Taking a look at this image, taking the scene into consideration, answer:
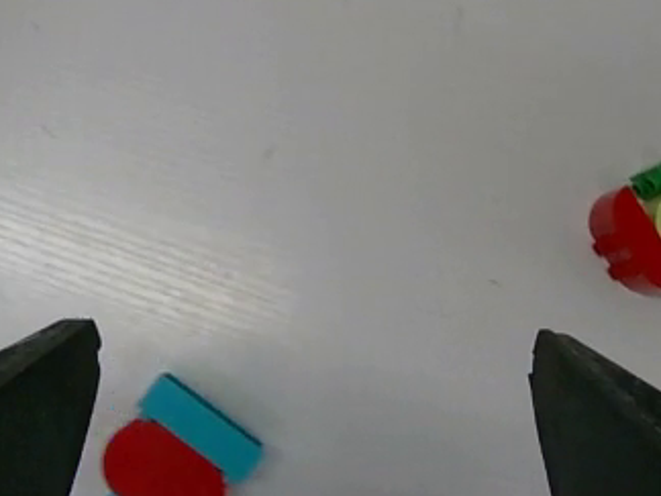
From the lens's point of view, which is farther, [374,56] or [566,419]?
[374,56]

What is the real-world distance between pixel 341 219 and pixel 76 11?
181 mm

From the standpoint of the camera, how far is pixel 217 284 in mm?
423

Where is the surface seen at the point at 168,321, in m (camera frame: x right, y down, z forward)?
(-0.084, 0.038, 0.418)

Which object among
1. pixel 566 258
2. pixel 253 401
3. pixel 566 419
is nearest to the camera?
pixel 566 419

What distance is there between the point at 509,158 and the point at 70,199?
0.239 metres

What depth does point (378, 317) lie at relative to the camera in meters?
0.430

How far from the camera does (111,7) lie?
0.435 metres

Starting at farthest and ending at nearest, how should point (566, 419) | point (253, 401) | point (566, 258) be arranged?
point (566, 258) → point (253, 401) → point (566, 419)

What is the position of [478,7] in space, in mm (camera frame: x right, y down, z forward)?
(85, -138, 459)

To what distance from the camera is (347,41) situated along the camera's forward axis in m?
0.448

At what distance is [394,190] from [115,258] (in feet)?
0.502

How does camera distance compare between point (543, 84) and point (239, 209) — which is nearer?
point (239, 209)

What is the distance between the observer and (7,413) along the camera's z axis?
0.365ft

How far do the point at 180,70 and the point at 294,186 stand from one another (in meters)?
0.088

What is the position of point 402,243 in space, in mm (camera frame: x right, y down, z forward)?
(39, -2, 437)

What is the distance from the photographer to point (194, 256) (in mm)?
423

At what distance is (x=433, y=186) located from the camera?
0.443 m

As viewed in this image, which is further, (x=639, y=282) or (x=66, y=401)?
(x=639, y=282)

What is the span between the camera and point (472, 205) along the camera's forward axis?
0.444m

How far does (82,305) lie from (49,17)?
155mm

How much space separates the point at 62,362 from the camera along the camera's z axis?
132mm

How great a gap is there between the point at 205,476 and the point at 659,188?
28.1 cm
